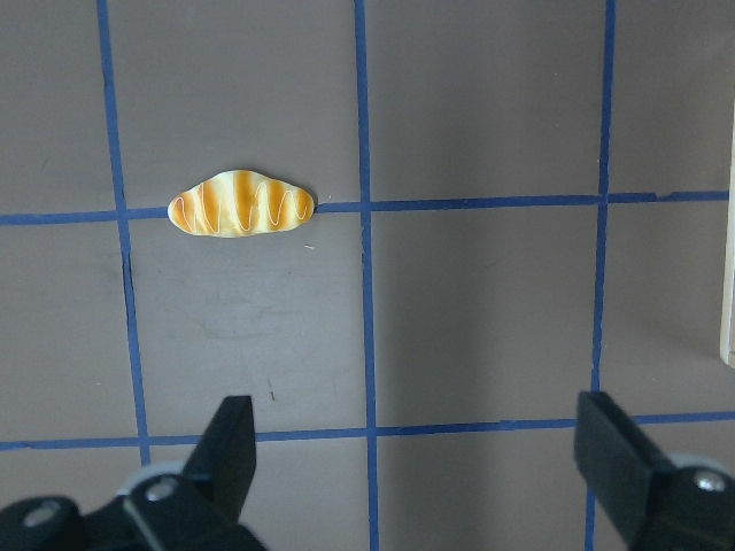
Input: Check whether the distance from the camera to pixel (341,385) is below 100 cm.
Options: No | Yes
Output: Yes
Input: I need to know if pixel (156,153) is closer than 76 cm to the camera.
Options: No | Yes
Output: Yes
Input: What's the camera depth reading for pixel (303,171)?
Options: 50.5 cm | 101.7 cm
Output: 50.5 cm
